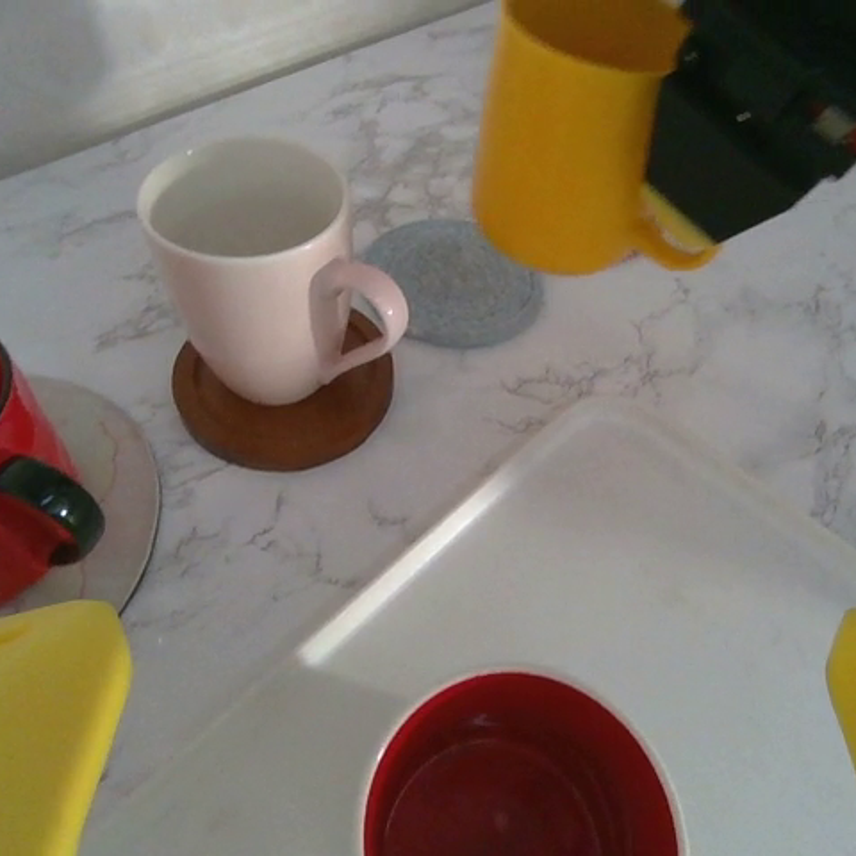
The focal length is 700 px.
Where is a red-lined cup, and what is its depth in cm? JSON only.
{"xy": [518, 785], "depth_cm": 24.5}
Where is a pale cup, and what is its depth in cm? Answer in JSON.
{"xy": [250, 268], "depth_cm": 25.2}
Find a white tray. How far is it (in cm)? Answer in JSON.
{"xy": [705, 571], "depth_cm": 31.0}
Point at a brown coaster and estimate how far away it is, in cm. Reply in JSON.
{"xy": [286, 434], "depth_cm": 33.0}
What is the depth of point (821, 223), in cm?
48.2
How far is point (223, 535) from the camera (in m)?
0.305
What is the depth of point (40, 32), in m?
0.415
